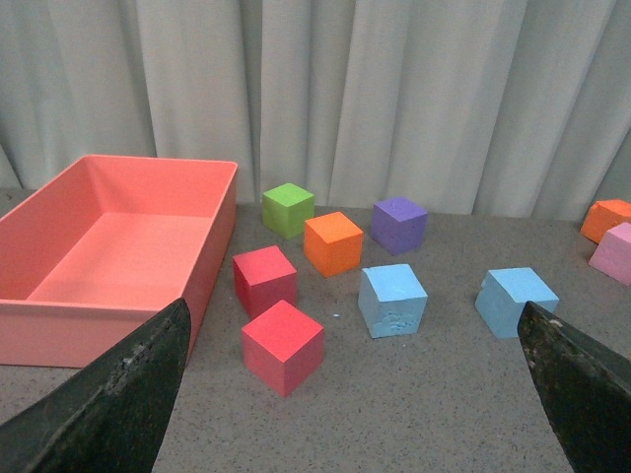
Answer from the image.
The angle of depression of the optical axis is 33 deg.
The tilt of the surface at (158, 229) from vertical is 90 deg.
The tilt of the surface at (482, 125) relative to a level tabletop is 89 deg.
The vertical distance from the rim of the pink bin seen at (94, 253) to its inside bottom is 9.8 cm.
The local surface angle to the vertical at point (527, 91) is 2 deg.
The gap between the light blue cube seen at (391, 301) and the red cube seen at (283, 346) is 7.1 cm.
